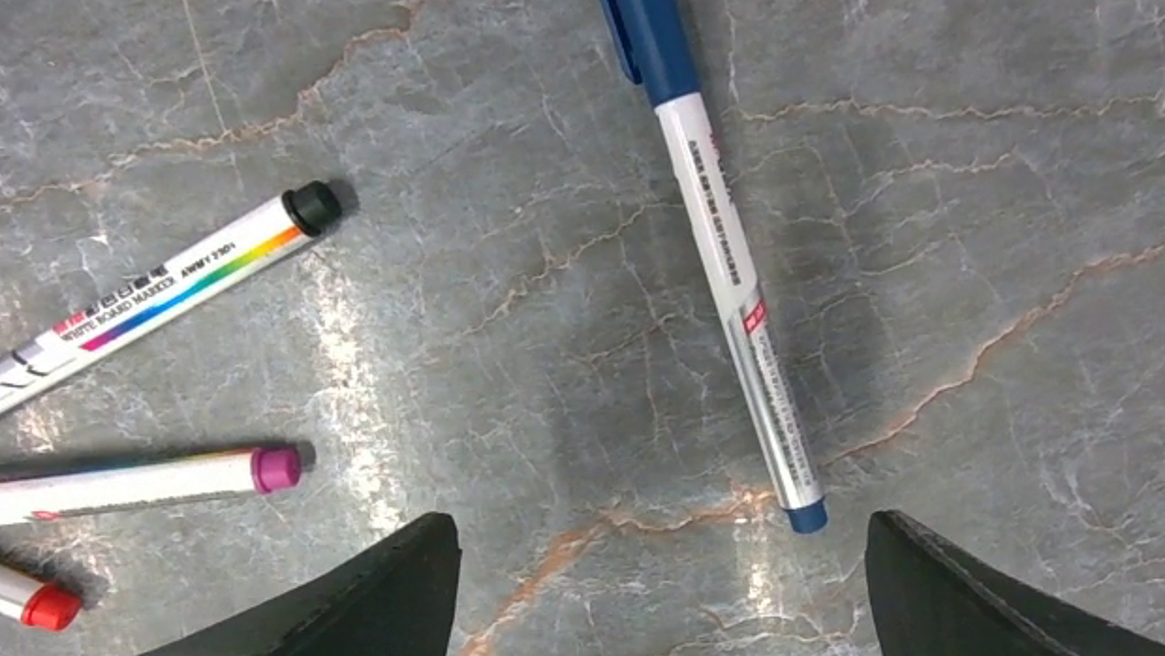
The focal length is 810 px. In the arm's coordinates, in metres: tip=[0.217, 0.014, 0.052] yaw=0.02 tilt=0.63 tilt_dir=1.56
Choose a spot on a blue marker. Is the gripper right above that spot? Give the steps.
Blue marker: pixel (733, 264)
Where the gripper would land: (661, 459)
Offset right in the picture ≈ 0.015 m
Offset up in the picture ≈ 0.046 m
Picture right, in the arm's axes = (cos(yaw), sin(yaw)) = (cos(0.02), sin(0.02)) = (1.000, 0.020)
Picture up, in the arm's axes = (-sin(yaw), cos(yaw)) = (-0.020, 1.000)
Move = offset right × picture right + offset up × picture up = 0.015 × (1.000, 0.020) + 0.046 × (-0.020, 1.000) = (0.014, 0.046) m
Goal = tip + move = (0.217, 0.014) + (0.014, 0.046) = (0.231, 0.060) m
Distance to move = √(0.014² + 0.046²) = 0.048 m
Lined up (within 0.02 m)? 0.048 ≥ 0.02, so no
